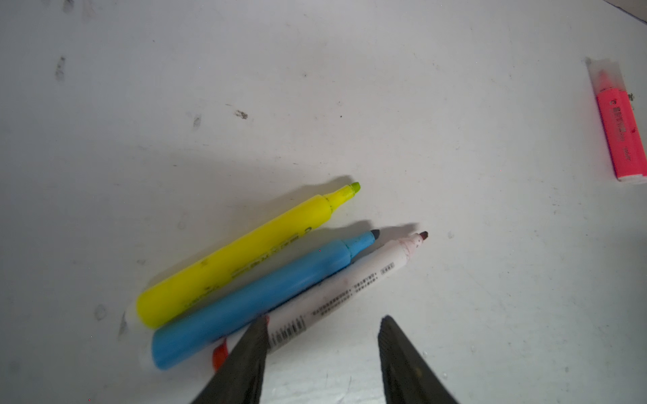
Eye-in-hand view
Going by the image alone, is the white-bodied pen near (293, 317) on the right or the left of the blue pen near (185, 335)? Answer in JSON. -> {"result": "right"}
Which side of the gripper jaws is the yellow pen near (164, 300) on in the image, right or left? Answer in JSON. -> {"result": "left"}
